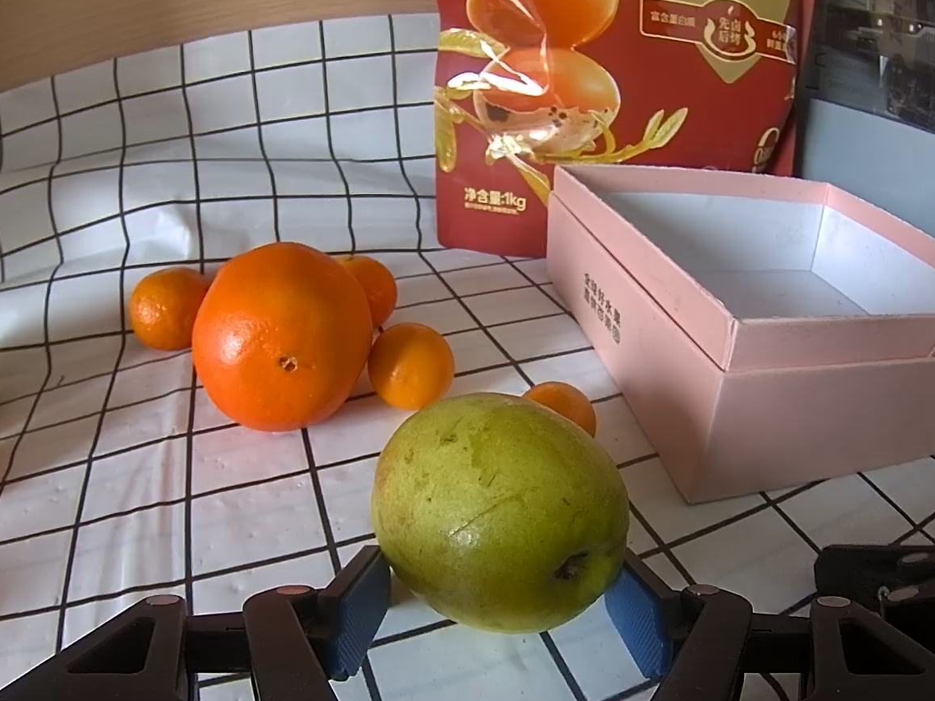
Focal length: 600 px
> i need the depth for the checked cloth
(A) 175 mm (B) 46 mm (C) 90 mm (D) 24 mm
A
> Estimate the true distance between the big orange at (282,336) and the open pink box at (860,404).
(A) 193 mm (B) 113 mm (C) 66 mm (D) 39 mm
A
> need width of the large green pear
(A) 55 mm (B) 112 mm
A
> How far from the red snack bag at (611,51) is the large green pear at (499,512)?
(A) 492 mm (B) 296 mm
B
